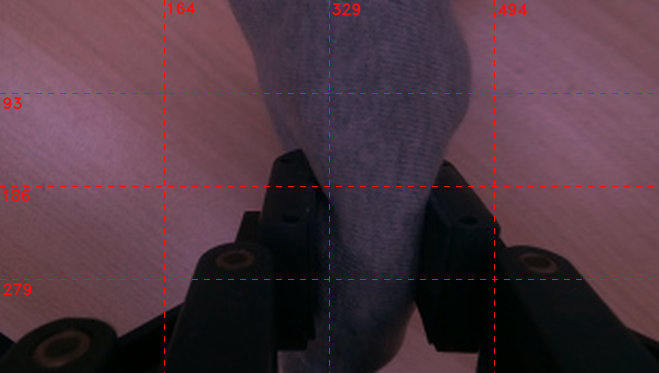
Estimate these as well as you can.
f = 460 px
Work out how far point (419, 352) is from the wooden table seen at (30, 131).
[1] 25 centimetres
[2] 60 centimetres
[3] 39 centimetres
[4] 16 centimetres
4
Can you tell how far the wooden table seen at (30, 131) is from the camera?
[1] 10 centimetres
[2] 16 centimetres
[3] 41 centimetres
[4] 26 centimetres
2
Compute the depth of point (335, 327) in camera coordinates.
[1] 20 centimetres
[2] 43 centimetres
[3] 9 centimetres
3
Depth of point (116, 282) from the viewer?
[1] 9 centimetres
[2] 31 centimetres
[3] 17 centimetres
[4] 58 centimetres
3
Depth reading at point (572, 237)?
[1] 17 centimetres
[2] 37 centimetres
1
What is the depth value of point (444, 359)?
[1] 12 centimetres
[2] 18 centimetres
2
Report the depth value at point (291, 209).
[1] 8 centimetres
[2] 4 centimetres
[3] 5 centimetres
1
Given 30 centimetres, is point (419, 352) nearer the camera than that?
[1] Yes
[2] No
1
